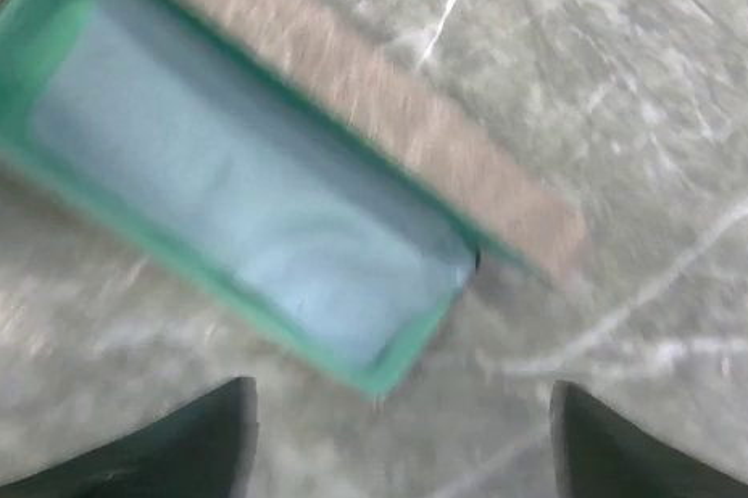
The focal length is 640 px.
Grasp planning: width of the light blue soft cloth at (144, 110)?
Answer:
5.4 centimeters
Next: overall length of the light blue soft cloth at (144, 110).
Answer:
13.7 centimeters
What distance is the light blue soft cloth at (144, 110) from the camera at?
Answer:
19.8 centimeters
